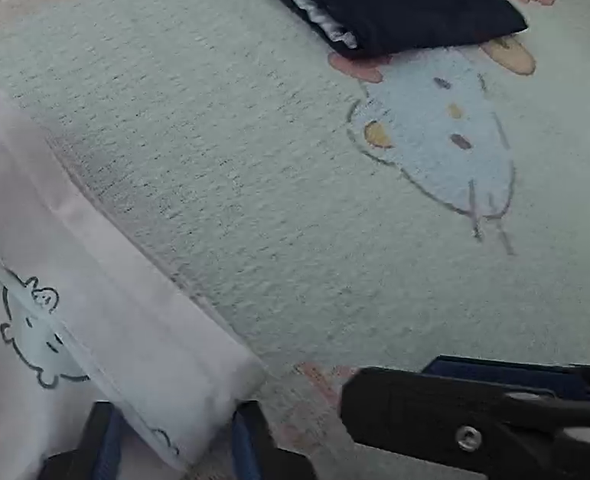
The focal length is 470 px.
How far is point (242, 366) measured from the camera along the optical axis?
0.124 meters

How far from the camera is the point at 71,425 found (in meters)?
0.110

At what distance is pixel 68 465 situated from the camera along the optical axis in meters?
0.077

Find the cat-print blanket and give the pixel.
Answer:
(259, 168)

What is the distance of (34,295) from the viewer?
11.5 centimetres

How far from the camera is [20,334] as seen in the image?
11.2cm

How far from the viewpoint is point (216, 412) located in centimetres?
12.0
